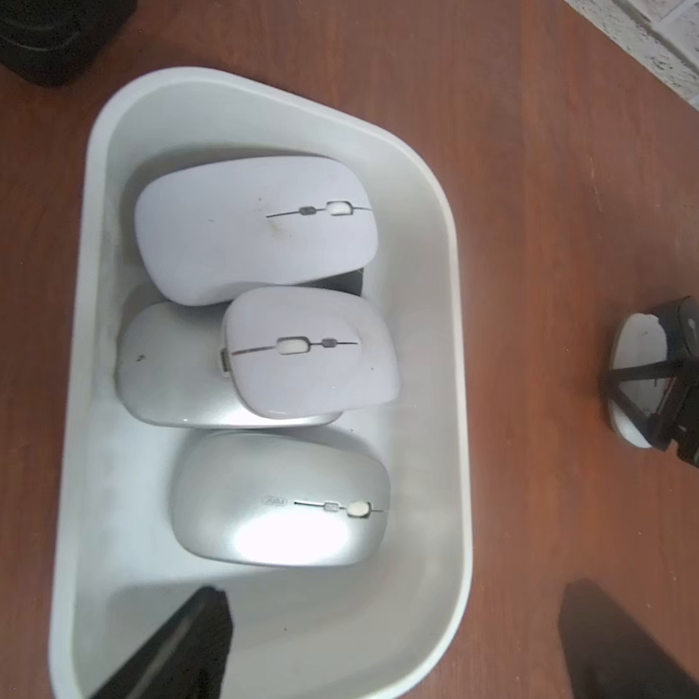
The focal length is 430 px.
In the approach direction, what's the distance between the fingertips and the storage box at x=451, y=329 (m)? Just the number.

0.141

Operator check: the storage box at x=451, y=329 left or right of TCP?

right

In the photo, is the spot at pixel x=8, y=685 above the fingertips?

no

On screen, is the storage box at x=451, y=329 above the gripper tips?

yes

